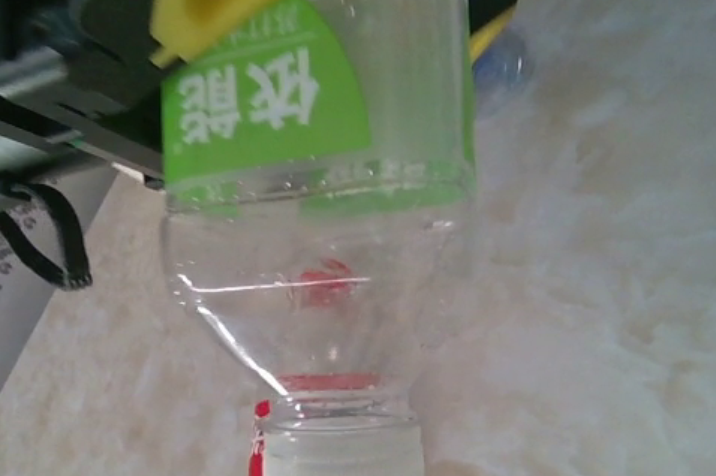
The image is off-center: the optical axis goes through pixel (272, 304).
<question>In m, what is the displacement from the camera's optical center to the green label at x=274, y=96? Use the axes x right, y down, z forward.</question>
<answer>0.000, -0.035, 0.098</answer>
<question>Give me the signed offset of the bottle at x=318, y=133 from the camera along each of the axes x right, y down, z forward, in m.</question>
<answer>0.007, -0.028, 0.097</answer>
